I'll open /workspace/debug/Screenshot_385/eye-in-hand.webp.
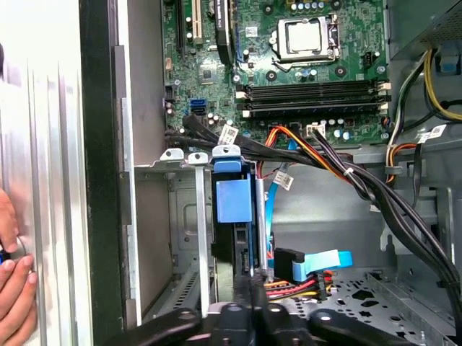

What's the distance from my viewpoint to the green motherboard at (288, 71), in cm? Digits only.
31.3

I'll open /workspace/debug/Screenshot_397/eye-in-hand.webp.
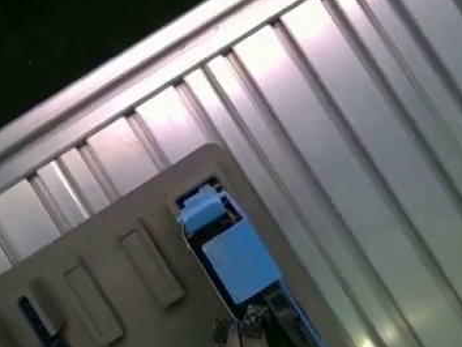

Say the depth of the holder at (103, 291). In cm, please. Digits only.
34.5

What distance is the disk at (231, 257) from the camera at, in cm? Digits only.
20.0

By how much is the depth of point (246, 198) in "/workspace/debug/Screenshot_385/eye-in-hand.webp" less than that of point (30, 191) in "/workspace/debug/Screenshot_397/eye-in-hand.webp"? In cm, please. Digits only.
17.1

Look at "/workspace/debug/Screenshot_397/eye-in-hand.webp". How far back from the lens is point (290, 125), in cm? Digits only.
35.8

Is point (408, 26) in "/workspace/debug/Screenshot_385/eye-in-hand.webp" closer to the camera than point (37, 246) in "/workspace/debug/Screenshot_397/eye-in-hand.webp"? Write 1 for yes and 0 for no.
1

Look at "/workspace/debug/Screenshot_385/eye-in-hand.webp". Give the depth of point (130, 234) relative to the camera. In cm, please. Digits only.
17.0

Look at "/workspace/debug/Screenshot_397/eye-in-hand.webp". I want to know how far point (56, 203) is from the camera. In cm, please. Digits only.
35.0

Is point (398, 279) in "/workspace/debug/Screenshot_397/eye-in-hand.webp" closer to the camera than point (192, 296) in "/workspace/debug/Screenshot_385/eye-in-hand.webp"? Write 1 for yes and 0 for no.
0

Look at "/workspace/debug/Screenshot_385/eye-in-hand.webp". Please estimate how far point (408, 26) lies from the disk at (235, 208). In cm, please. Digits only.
26.2

